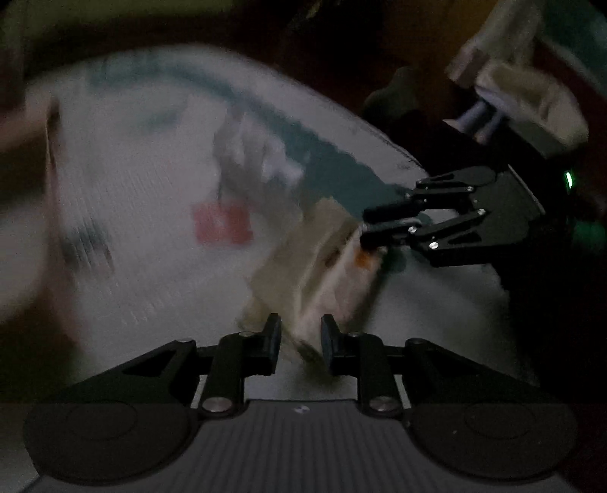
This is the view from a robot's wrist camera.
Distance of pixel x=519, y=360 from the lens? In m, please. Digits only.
0.231
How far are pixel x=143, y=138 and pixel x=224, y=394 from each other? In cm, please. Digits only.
35.4
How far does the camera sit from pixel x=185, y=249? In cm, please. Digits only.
21.7
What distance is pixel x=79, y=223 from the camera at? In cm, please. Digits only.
19.9
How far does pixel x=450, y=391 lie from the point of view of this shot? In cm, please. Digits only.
6.1
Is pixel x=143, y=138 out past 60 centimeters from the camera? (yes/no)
no
